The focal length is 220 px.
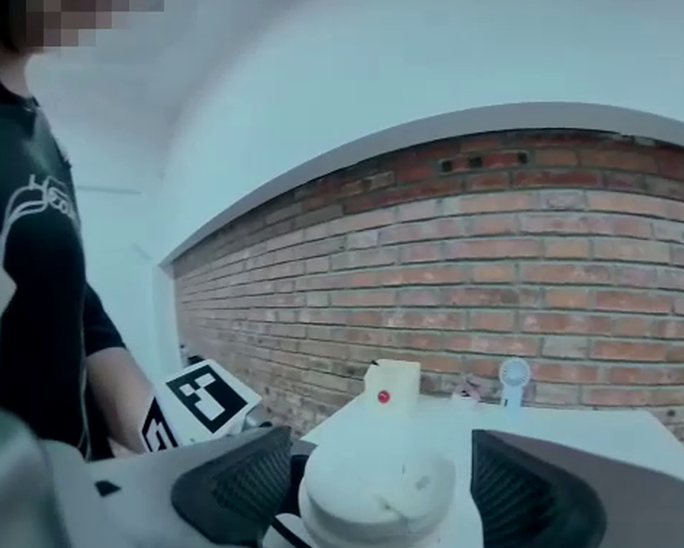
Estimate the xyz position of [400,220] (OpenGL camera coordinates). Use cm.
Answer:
(15.7, 15.2, -59.4)

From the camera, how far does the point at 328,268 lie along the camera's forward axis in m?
0.733

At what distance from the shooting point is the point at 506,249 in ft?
1.396

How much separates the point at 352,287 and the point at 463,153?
0.489m

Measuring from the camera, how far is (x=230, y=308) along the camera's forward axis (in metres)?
1.140

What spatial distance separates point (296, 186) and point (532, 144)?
2.529 feet

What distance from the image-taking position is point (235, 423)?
0.133 metres

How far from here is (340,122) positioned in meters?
0.565

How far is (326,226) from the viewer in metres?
0.752

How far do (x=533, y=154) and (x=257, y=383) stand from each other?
1.339 meters

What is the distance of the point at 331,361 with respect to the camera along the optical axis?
2.311ft

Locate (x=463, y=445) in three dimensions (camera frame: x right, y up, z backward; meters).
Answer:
(0.218, -0.310, -0.281)

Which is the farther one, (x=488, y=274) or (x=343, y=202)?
(x=343, y=202)

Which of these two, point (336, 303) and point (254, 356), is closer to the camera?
point (336, 303)

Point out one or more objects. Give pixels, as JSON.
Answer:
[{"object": "lid", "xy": [379, 477]}]

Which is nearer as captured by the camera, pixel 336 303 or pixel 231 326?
pixel 336 303

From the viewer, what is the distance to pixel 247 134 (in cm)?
86.6

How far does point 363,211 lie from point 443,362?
0.492 metres
